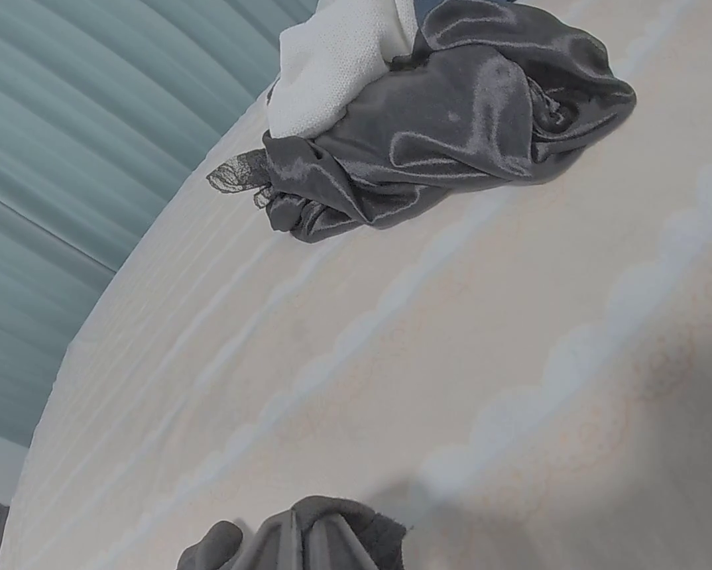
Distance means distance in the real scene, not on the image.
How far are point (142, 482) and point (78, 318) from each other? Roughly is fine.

169cm

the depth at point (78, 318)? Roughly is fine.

137cm

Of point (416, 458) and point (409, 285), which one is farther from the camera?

point (409, 285)

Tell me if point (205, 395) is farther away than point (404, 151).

yep

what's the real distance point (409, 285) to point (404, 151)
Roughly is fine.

7cm

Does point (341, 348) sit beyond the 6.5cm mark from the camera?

yep

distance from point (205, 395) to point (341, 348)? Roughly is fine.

12cm

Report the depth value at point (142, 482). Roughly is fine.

20cm

